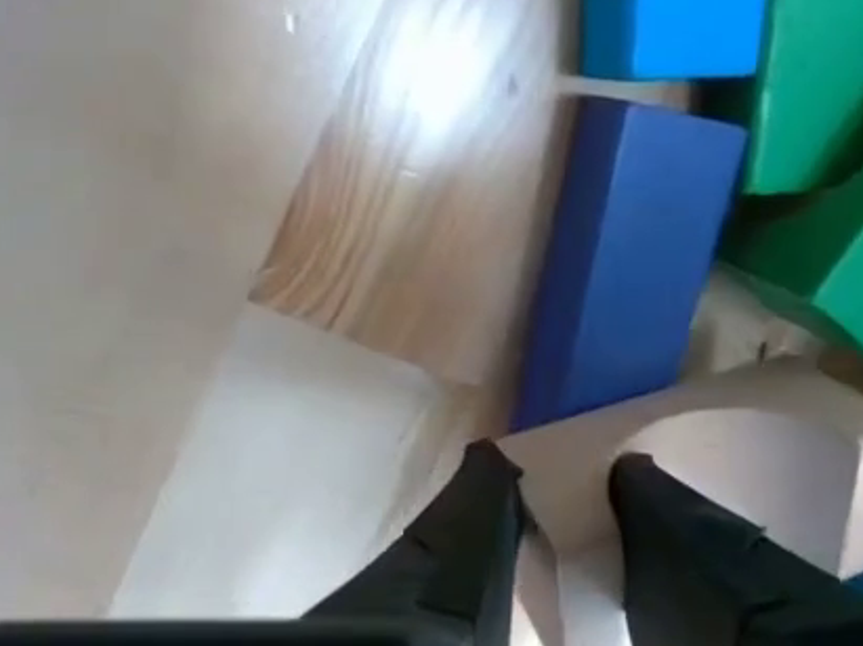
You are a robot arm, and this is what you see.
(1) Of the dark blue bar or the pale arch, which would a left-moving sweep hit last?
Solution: The dark blue bar
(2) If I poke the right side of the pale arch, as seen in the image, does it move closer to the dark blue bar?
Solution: Yes
